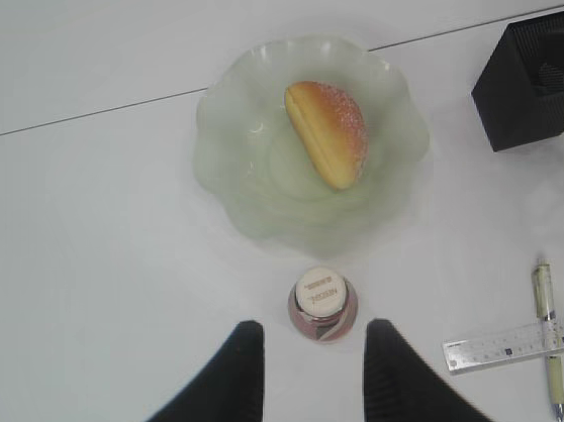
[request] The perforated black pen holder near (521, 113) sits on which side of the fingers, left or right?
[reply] right
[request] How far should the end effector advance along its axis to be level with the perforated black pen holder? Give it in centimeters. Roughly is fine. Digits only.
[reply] 34
